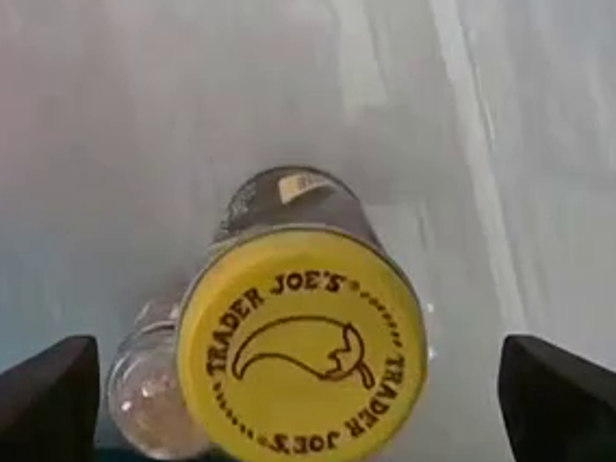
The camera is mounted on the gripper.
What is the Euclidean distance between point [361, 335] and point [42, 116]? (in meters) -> 0.149 meters
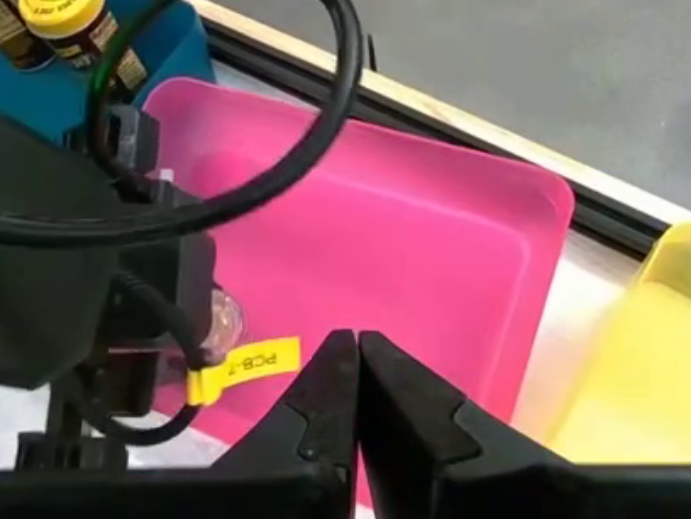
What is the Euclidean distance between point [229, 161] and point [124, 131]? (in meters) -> 0.149 meters
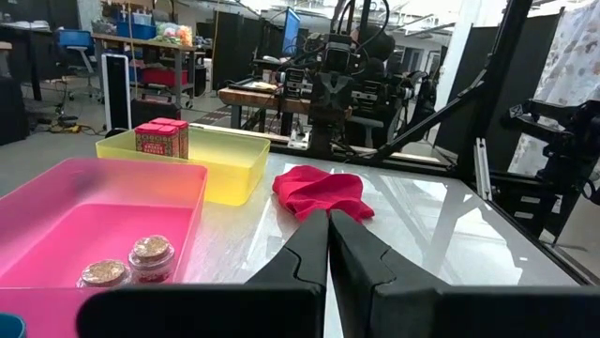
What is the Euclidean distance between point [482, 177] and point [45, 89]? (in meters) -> 4.818 meters
